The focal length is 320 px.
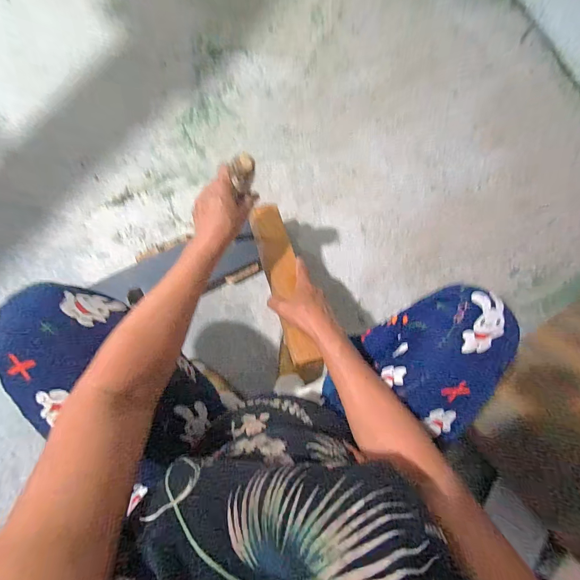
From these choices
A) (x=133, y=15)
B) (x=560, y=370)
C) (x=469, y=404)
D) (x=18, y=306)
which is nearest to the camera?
(x=18, y=306)

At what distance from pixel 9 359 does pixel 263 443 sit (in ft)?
0.870

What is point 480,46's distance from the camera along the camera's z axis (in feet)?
2.279

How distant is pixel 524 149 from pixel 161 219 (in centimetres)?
80.8

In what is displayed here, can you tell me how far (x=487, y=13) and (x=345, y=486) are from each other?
3.099 ft

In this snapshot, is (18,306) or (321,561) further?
(18,306)

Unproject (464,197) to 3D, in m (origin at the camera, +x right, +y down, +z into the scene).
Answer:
(0.385, -0.205, 0.716)

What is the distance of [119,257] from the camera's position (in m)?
0.645

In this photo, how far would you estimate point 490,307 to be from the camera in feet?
1.246

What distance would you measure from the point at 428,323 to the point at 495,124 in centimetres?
56.8

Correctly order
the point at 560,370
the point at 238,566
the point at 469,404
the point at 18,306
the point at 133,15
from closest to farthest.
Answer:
the point at 238,566
the point at 18,306
the point at 469,404
the point at 133,15
the point at 560,370

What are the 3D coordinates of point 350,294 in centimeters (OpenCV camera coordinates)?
(13.1, 1.0, 69.8)

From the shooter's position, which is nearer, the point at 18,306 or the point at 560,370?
the point at 18,306

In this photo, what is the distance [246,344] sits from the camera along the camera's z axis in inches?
26.93

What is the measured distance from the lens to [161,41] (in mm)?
635

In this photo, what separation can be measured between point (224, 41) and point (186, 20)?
8.0 centimetres

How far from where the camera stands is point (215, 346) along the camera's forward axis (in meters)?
0.673

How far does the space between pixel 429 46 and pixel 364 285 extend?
526 mm

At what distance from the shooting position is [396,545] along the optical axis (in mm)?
217

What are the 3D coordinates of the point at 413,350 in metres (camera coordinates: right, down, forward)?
(0.155, 0.076, 0.405)

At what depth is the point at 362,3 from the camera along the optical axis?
674mm

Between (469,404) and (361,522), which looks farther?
(469,404)

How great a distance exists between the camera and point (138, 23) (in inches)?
24.55
